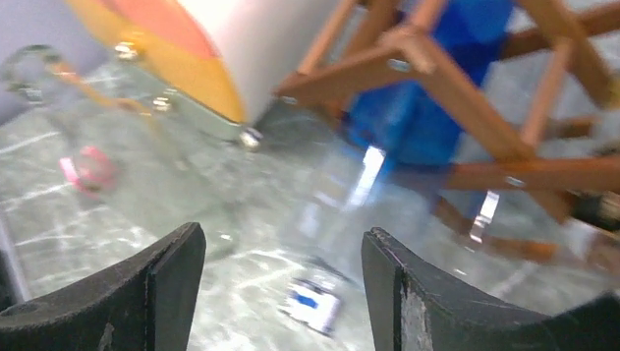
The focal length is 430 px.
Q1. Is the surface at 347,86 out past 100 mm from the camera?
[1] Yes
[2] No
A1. 1

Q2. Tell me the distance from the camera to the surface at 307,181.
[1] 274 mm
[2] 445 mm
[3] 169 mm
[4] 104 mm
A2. 2

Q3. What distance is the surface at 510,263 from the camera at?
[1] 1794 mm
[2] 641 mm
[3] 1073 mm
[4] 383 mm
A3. 4

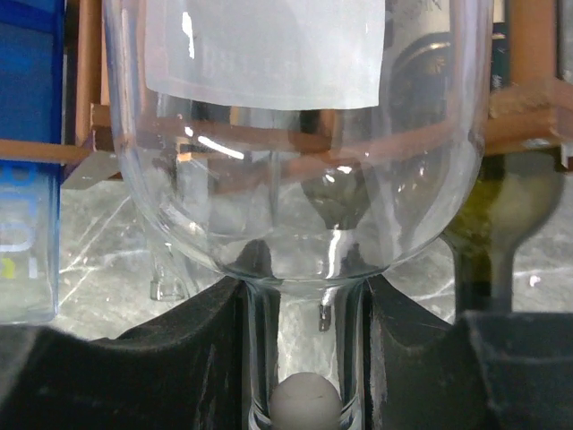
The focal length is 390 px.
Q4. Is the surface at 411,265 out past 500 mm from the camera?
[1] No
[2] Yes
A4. 1

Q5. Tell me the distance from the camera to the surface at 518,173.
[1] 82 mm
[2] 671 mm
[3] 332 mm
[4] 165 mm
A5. 4

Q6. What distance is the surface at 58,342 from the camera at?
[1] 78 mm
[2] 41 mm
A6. 2

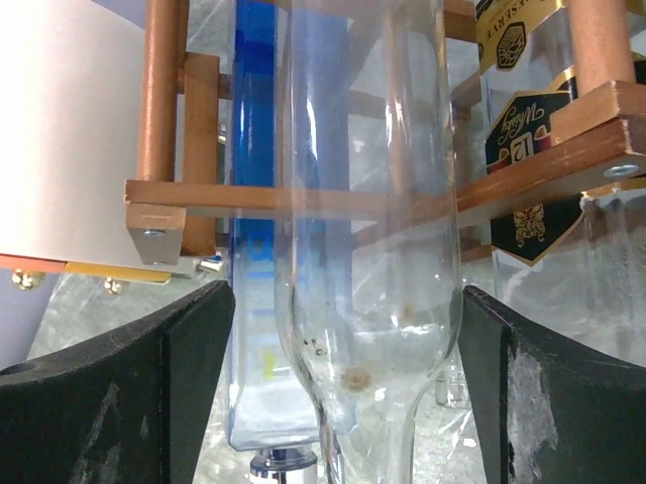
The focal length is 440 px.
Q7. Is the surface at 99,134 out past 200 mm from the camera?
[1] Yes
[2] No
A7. 1

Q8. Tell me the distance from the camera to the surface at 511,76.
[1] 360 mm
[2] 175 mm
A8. 2

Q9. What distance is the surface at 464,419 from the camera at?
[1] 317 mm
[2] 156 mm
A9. 1

